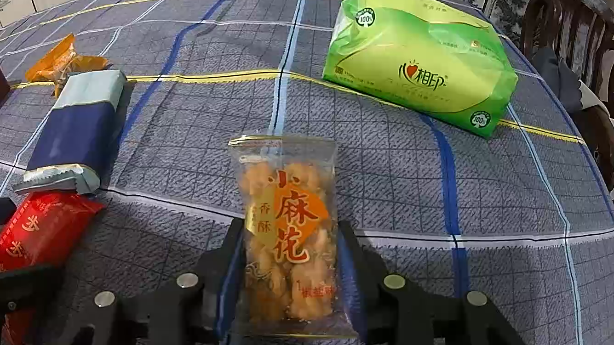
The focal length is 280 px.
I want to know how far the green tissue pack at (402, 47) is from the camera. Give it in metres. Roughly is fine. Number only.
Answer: 0.16
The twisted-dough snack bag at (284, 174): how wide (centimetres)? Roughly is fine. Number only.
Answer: 4
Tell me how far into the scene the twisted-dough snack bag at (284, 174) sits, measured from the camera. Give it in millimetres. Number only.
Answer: 122
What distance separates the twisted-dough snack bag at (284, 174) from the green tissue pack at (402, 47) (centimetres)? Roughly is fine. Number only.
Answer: 11
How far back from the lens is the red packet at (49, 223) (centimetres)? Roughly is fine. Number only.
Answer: 10
